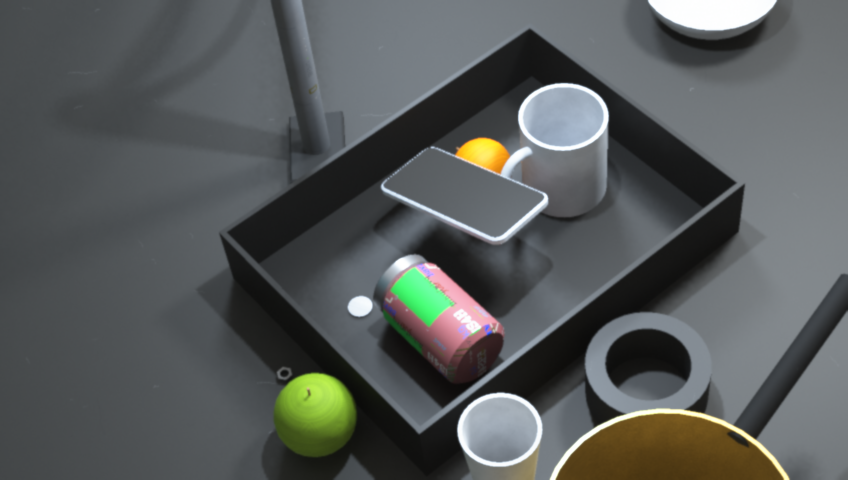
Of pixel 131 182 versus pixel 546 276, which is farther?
pixel 131 182

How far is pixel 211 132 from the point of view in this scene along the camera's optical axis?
1620 mm

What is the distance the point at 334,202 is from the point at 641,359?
0.351m

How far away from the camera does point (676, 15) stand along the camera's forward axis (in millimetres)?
1661

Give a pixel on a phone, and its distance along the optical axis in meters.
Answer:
(465, 195), 1.433 meters

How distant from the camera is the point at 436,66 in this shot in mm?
1651

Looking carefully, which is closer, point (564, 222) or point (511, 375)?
point (511, 375)

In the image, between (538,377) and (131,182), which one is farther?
(131,182)

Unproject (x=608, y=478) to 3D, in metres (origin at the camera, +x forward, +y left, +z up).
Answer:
(1.294, -0.158, -0.204)

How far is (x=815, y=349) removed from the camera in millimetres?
1241

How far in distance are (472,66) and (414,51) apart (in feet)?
0.468

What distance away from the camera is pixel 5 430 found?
1.410 meters

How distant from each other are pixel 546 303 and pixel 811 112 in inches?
14.37

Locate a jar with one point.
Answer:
(438, 319)

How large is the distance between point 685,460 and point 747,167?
373 millimetres

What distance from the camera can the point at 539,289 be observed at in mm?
1454

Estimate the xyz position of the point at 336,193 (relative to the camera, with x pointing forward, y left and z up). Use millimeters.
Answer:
(1517, 88, 47)

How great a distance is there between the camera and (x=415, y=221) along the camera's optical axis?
1518 millimetres

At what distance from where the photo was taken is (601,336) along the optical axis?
1361 millimetres
